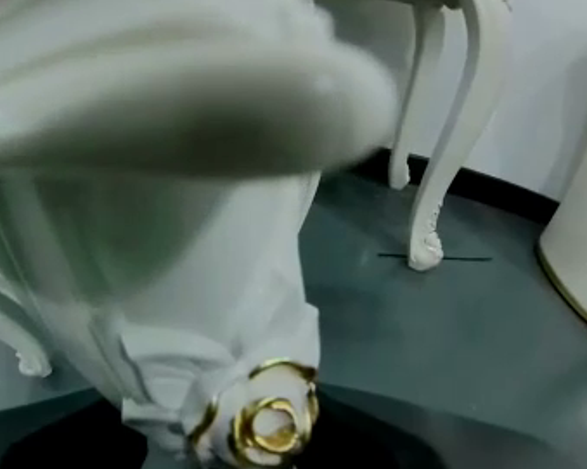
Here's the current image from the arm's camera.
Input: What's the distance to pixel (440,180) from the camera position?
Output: Approximately 492 mm.
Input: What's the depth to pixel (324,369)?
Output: Approximately 370 mm.
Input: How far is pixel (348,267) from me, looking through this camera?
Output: Approximately 552 mm.
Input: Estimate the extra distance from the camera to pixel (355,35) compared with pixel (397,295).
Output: Approximately 196 mm.
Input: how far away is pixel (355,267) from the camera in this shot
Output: Approximately 554 mm.
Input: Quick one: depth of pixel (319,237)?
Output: Approximately 620 mm.
